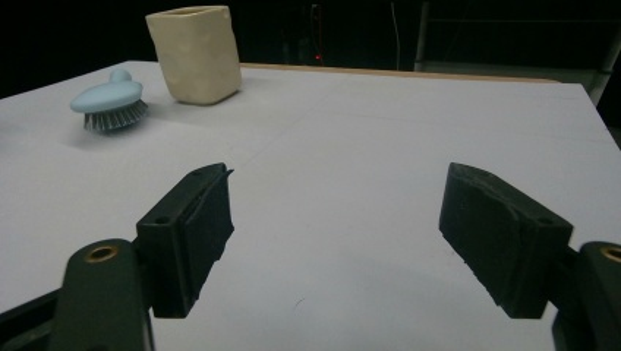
**If the photo were read like a map with north at the top, which of the cup at column 191, row 31 or the brush at column 110, row 106 would be further south? Return JSON.**
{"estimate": "the brush"}

**In a list sorted by increasing x-coordinate, would an object exactly at the image centre come after or before the brush at column 110, row 106? Return JSON.**
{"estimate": "after"}

